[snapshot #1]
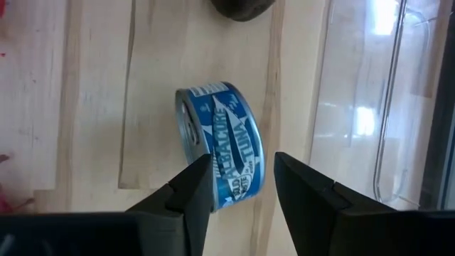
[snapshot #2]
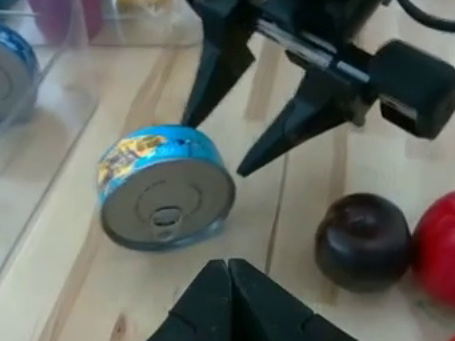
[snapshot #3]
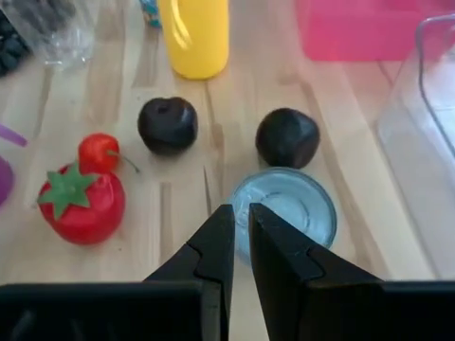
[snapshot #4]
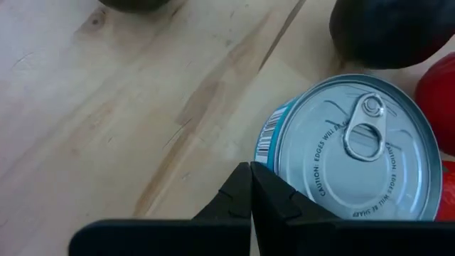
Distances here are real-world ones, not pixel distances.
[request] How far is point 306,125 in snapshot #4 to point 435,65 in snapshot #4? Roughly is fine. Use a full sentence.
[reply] The segment joining point 306,125 in snapshot #4 and point 435,65 in snapshot #4 has a length of 4 in.
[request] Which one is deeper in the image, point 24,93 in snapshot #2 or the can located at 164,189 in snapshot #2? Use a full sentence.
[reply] For the can located at 164,189 in snapshot #2 versus point 24,93 in snapshot #2, the deeper object is point 24,93 in snapshot #2.
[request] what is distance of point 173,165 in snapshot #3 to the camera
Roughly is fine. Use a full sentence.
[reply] Along the camera's viewing axis, point 173,165 in snapshot #3 is 12 in out.
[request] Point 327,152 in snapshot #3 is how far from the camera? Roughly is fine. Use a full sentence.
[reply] The camera sees point 327,152 in snapshot #3 at a depth of 12 in.
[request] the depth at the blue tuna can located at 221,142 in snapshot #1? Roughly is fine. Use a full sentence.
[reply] Measured from the camera, the blue tuna can located at 221,142 in snapshot #1 is 5 in away.
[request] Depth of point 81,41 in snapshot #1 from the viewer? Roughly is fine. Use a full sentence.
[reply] Measured from the camera, point 81,41 in snapshot #1 is 7 in away.
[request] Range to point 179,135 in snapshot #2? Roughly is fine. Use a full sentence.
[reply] Looking through the camera, point 179,135 in snapshot #2 is about 10 in away.
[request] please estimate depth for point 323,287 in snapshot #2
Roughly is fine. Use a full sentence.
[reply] The camera is separated from point 323,287 in snapshot #2 by 11 in.
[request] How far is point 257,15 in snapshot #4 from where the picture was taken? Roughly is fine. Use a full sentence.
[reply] The estimated depth of point 257,15 in snapshot #4 from the camera is 5 in.
